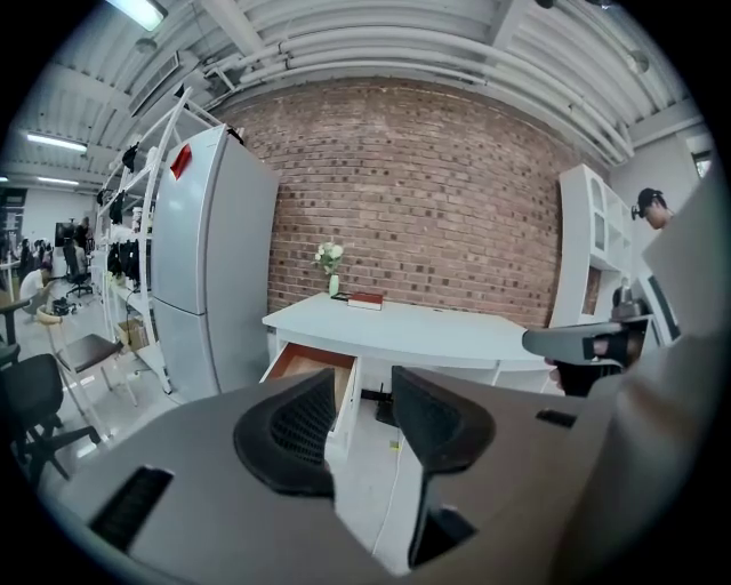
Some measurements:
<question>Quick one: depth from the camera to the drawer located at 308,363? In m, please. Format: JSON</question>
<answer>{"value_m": 0.663}</answer>
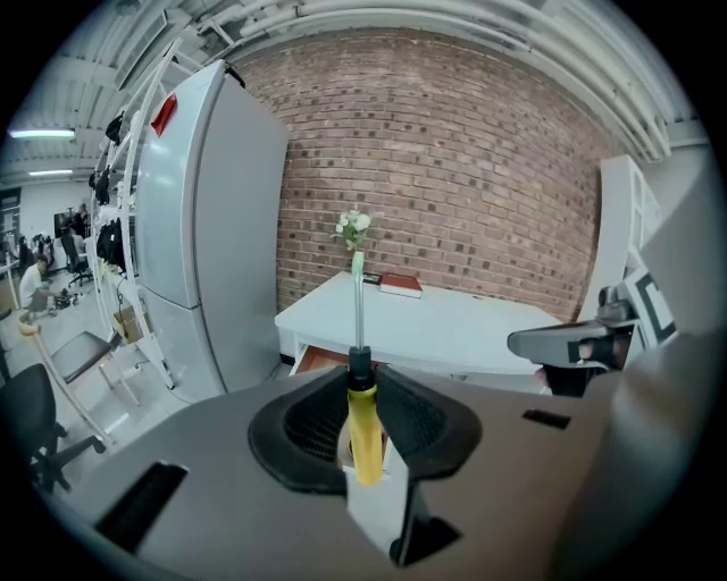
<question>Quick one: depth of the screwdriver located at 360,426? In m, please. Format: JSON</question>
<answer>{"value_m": 0.101}</answer>
